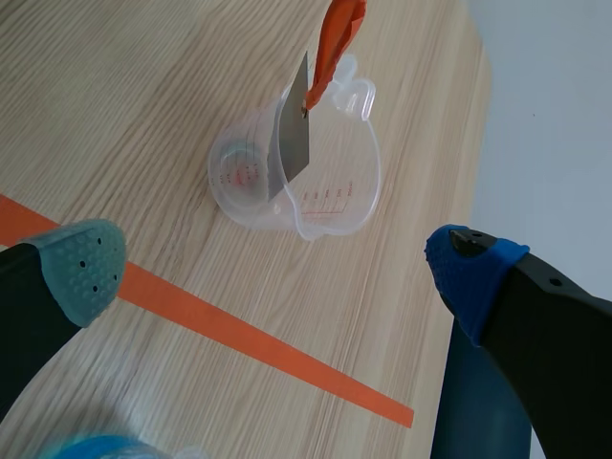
pixel (523, 288) camera distance ... 8.0 cm
pixel (273, 277) depth estimate ... 29.3 cm
spatial distance pixel (302, 192) to pixel (523, 288) ... 22.0 cm
closest to lens, pixel (194, 326) or pixel (302, 192) ... pixel (194, 326)
pixel (597, 367) depth from viewpoint ... 6.3 cm
